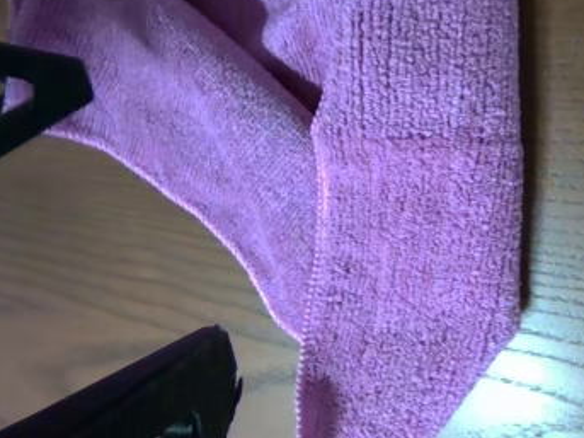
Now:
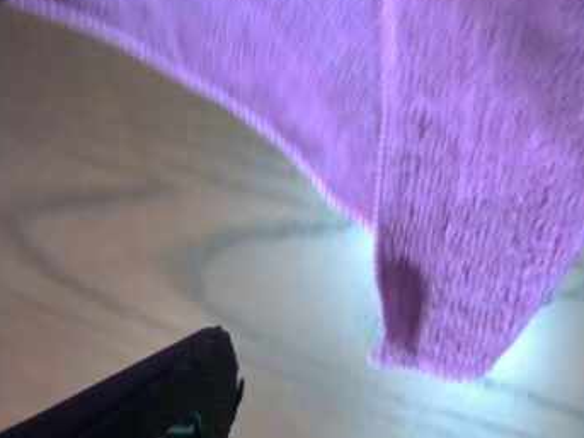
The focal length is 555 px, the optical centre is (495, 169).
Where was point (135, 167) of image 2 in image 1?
[167, 321]
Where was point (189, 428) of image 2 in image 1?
on the gripper
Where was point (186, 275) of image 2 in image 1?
hidden
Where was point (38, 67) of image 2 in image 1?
[88, 237]
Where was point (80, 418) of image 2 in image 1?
on the gripper
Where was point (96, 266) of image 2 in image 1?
hidden
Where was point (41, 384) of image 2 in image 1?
out of view
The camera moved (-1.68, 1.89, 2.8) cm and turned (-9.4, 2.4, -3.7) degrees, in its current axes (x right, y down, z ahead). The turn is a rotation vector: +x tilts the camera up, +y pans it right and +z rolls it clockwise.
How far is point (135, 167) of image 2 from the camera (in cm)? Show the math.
Same point in image 1: (167, 321)
Lens distortion: small
With the camera's turn undone = (167, 321) rotated by (9.4, -2.4, 3.7) degrees = (138, 207)
Parallax in y = 207 - 167 = 40 px
Pixels from centre = 207 - 169 = 38 px
Depth = (focal length * move down - pixels from centre * move ahead) / parallax = (555 * 1.89 - 38 * 2.8) / 40 = (1048.95 - 106.4) / 40 = 942.55 / 40 = 23.6 cm
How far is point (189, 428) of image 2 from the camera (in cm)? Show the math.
Same point in image 1: it moves with the camera, so can't triangulate
Depth: about 8.2 cm
